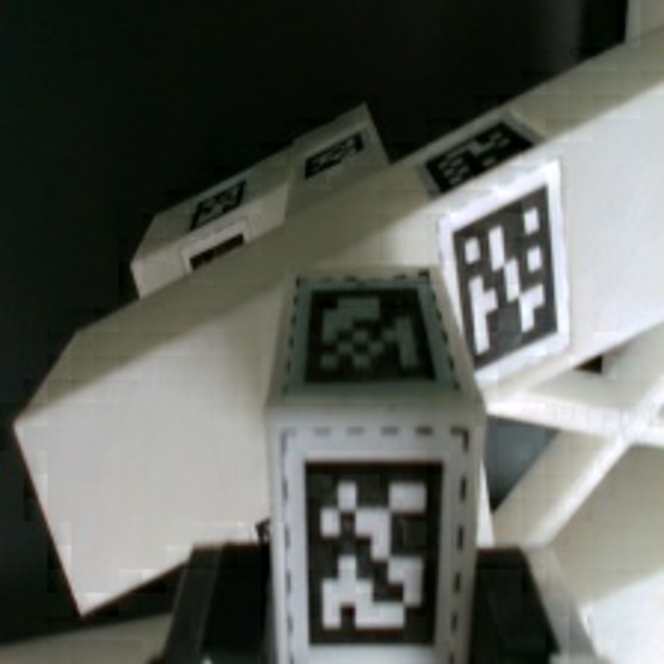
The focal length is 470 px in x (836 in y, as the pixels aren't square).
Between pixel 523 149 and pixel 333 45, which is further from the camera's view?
pixel 333 45

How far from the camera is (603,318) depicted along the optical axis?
0.376 ft

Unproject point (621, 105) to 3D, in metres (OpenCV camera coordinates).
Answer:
(0.064, -0.028, 0.105)

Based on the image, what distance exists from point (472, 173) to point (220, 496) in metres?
0.075

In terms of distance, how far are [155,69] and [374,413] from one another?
154mm

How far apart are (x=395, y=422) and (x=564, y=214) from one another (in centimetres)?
6.8

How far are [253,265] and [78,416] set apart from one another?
4.4cm

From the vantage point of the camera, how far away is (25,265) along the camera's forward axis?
0.645 feet

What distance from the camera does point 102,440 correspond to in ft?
0.357

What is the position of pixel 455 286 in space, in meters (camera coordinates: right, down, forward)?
(0.028, -0.005, 0.112)

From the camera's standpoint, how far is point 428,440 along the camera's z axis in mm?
64

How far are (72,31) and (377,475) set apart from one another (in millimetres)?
172

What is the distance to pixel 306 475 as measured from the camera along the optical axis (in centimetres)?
6.5

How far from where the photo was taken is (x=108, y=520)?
113mm

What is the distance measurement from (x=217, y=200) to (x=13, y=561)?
15.0 cm

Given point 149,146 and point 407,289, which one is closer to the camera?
point 407,289

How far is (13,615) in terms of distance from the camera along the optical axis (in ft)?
0.766

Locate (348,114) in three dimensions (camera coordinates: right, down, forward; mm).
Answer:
(5, -48, 188)

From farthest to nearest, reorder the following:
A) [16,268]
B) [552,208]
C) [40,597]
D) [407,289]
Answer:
1. [40,597]
2. [16,268]
3. [552,208]
4. [407,289]

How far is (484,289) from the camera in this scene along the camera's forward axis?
0.367ft

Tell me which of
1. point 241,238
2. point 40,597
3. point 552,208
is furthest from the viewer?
point 40,597

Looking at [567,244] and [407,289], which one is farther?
[567,244]

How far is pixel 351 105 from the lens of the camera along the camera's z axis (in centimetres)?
18.9
